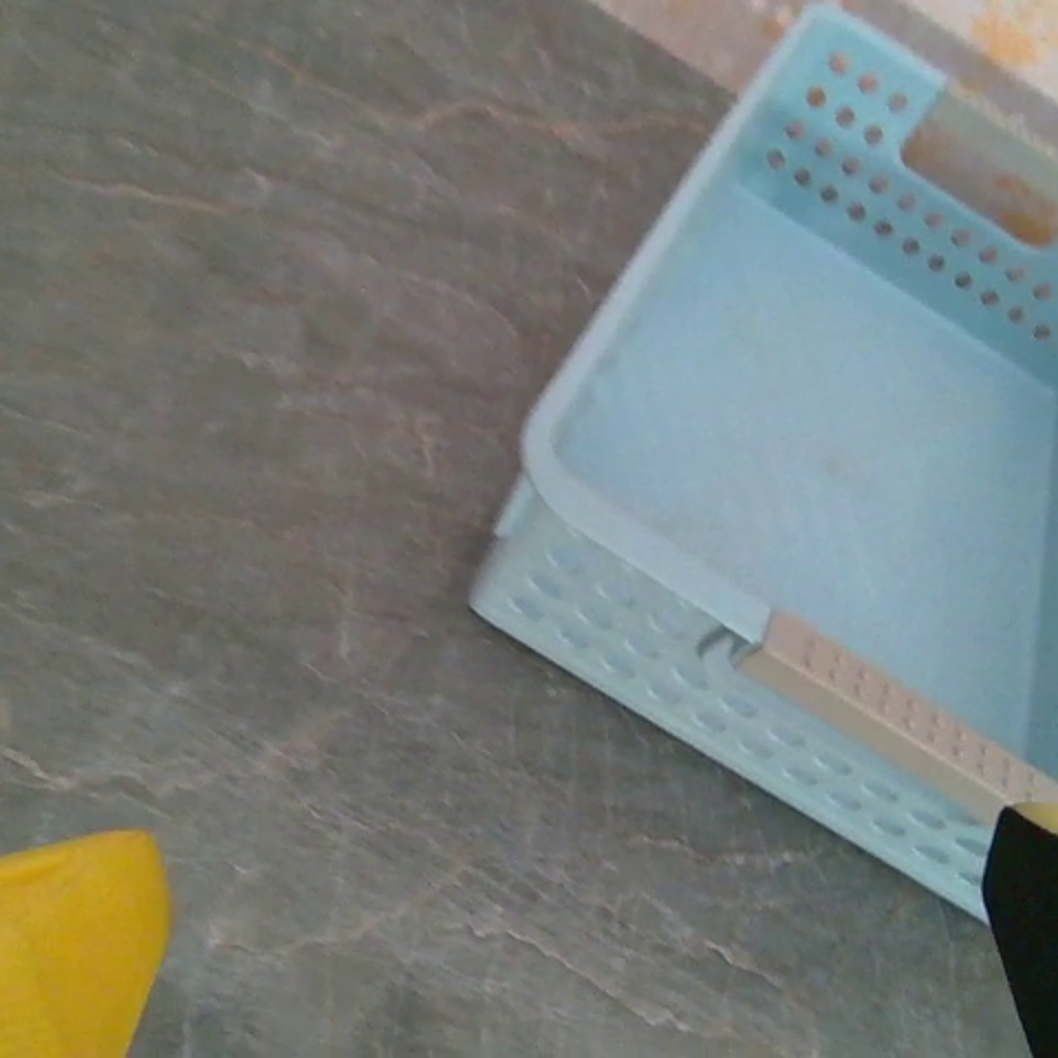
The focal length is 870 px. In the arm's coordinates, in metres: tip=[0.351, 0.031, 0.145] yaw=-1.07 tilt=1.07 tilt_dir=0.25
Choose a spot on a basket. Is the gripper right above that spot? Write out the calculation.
Basket: at (889, 505)
Spot straight below the gripper: (351, 970)
Gap right in the image ≈ 0.184 m
Gap up in the image ≈ 0.165 m
Image right, in the arm's axes = (cos(yaw), sin(yaw)) = (cos(-1.07), sin(-1.07)) = (0.480, -0.877)
Image up, in the arm's axes = (-sin(yaw), cos(yaw)) = (0.877, 0.480)
Move = gap right × image right + gap up × image up = 0.184 × (0.480, -0.877) + 0.165 × (0.877, 0.480) = (0.233, -0.082) m
Target = tip + move = (0.351, 0.031) + (0.233, -0.082) = (0.584, -0.051) m
Distance to move = √(0.233² + (-0.082)²) = 0.247 m
Lined up (within 0.02 m)? 0.247 ≥ 0.02, so no
